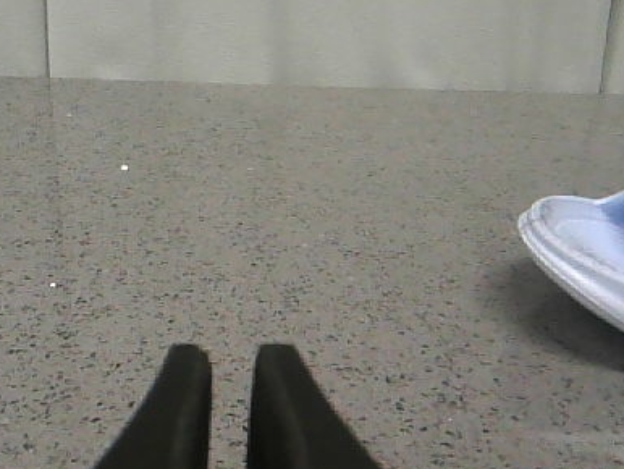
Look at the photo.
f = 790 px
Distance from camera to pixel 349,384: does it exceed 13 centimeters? yes
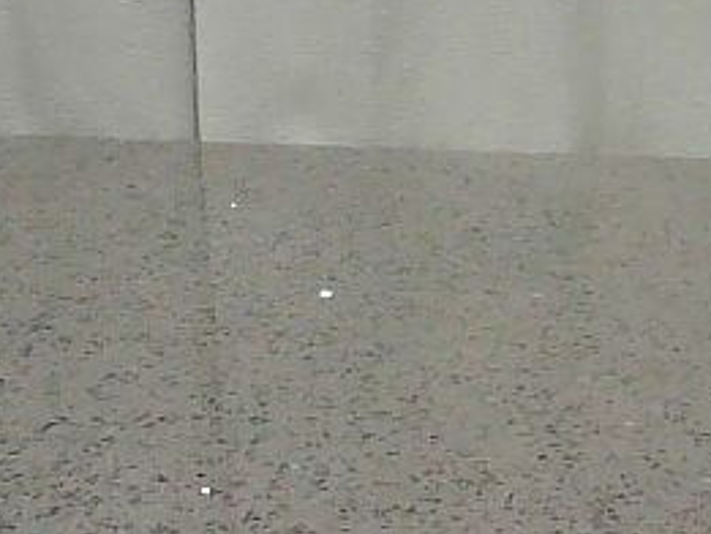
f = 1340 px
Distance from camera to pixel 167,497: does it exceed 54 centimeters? no
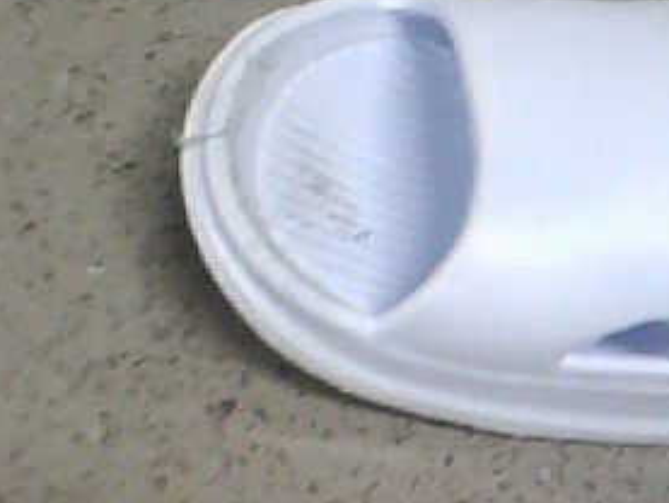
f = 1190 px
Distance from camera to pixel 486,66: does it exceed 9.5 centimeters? yes
